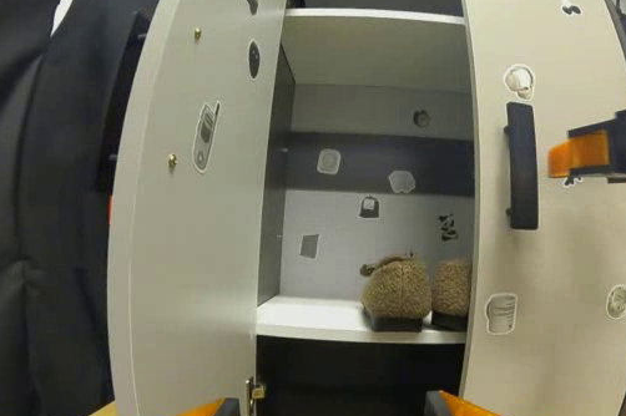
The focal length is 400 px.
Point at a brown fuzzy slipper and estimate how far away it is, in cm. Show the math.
Pixel: (399, 278)
Opposite edges: (361, 294), (430, 291)
Apparent size = sqrt((430 - 361)**2 + (294 - 291)**2) = 69 px
Actual size ~ 8.5 cm
Depth = focal length * actual size / apparent size = 400 * 8.5 / 69 = 49.3 cm
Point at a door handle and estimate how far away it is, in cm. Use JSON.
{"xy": [520, 112], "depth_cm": 40.0}
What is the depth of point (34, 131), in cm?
85.6
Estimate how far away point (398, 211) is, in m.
0.713
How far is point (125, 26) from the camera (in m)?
1.026
